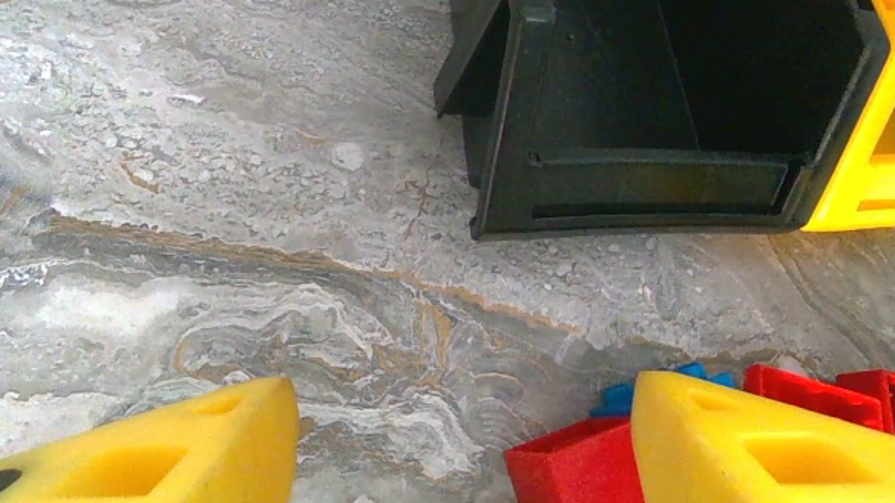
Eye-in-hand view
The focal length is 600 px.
Q1. With x increasing rightward in the image, would sorting the list [the red lego at (774,384), the blue lego at (618,396)] by descending x leave it unchanged?
A1. Yes

Q2. Which of the red lego at (774,384) or the blue lego at (618,396) would a right-to-left scan of the image pass over second?
A2. The blue lego

